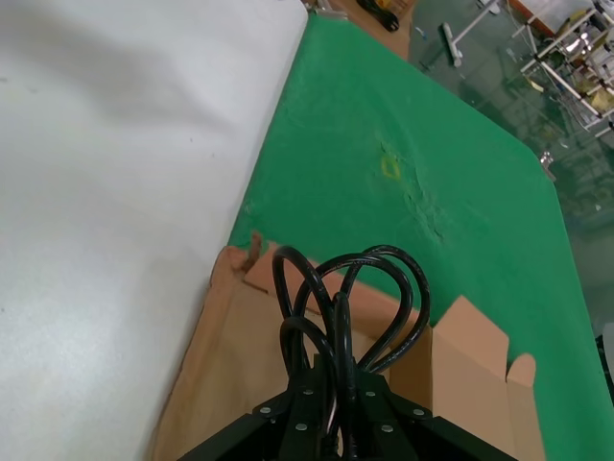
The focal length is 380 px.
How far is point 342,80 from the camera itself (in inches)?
21.94

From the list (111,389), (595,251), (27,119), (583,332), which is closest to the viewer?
(111,389)

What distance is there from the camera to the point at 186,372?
249 millimetres

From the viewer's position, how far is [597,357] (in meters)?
0.562

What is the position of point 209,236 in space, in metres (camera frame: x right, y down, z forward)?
(-0.091, 0.004, 0.344)

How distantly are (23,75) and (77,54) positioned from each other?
0.056 m

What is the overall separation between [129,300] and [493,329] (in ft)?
1.240

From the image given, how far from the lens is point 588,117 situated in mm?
3865

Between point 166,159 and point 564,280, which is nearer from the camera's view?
point 166,159

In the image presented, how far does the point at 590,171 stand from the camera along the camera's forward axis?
339.3 cm

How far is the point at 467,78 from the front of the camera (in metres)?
3.015

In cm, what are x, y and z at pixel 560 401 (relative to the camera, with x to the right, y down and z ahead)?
(32.6, 21.9, 48.1)

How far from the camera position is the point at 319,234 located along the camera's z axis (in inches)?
15.80

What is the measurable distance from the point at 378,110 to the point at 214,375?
442 millimetres

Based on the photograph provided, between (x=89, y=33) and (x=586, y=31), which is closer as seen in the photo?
(x=89, y=33)

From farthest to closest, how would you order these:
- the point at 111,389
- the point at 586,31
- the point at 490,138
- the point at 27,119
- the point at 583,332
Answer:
the point at 586,31, the point at 490,138, the point at 583,332, the point at 27,119, the point at 111,389

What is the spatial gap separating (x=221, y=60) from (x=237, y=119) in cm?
9.1

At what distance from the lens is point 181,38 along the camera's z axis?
0.439 meters

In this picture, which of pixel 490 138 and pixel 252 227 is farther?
pixel 490 138

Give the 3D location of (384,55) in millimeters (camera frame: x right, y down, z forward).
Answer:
(131, -310, 654)

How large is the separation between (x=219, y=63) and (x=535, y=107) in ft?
12.596

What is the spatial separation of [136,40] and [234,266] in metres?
0.283

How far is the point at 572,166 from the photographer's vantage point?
323.4 centimetres
